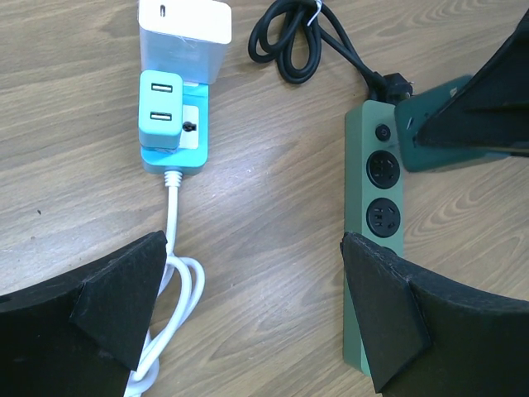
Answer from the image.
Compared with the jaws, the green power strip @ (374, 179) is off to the right.
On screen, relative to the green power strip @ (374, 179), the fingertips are lower.
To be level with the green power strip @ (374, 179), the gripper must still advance 11.9 centimetres.
